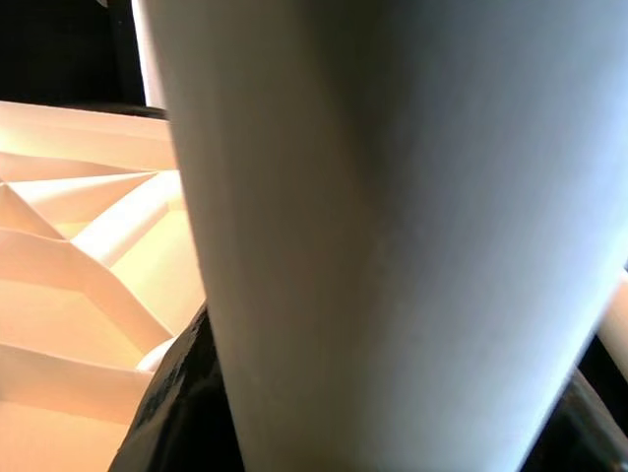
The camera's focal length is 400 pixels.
the leg near [393, 196] observed depth: 4 centimeters
estimated depth of the surface at [405, 20]: 4 centimeters
the surface at [456, 78] to the surface at [392, 253] straight line: 2 centimeters
depth at the surface at [392, 253]: 5 centimeters
est. distance the leg near [393, 196] to the surface at [332, 246]: 1 centimeter
